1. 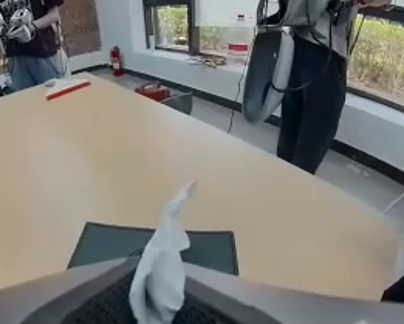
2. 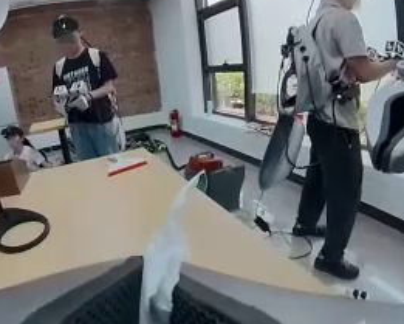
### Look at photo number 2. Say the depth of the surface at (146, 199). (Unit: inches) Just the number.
24.8

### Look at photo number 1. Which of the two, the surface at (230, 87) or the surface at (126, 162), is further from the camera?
surface at (230, 87)

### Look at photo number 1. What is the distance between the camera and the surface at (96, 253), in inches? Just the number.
8.7

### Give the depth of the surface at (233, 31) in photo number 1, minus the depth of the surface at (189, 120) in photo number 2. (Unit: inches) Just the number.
-57.2

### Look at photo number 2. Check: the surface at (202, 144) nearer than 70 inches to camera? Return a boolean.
false

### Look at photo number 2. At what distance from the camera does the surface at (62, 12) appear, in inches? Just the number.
117.5

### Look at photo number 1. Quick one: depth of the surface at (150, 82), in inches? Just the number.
123.8

